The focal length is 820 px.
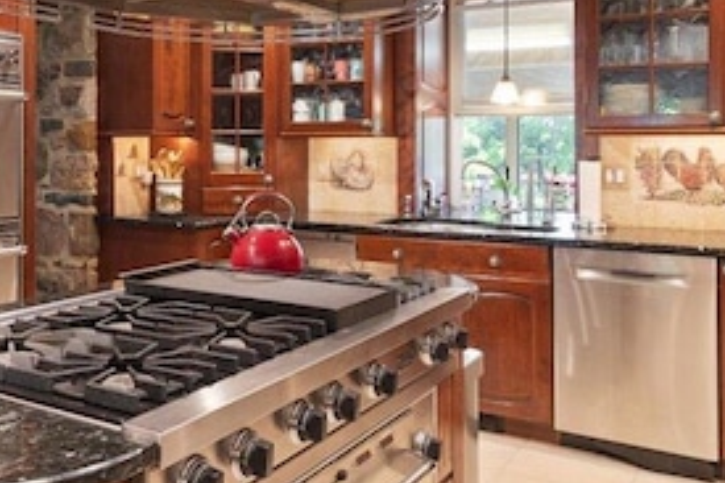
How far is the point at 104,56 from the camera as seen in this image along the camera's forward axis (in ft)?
14.8

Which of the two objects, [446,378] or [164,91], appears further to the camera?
[164,91]

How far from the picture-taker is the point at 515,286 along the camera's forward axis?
393 cm

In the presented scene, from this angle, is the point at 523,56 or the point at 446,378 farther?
the point at 523,56

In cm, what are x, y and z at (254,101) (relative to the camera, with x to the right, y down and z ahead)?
(-66, -84, 479)

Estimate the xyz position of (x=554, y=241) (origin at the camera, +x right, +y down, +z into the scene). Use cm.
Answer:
(83, -1, 380)

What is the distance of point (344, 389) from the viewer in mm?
1723

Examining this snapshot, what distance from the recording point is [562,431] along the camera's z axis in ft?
13.0

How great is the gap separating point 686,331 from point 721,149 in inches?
41.1

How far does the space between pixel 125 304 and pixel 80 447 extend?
3.17 feet

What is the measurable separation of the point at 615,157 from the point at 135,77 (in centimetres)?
259

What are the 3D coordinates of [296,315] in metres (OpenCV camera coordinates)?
(-0.16, 0.17, 1.91)

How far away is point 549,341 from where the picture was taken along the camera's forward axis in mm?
3901

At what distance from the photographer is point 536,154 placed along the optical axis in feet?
15.4

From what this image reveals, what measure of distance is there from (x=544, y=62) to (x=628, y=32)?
616 millimetres

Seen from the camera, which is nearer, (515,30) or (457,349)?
(457,349)

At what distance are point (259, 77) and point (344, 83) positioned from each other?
0.50m

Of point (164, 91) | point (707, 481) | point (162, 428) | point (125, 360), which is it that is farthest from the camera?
point (164, 91)

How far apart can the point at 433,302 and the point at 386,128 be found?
264 centimetres

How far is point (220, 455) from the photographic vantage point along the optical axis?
1358 millimetres

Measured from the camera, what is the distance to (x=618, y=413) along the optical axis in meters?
3.80

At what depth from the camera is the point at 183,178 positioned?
15.5ft

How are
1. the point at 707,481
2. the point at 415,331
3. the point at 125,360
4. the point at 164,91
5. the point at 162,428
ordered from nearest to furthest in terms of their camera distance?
the point at 162,428 < the point at 125,360 < the point at 415,331 < the point at 707,481 < the point at 164,91
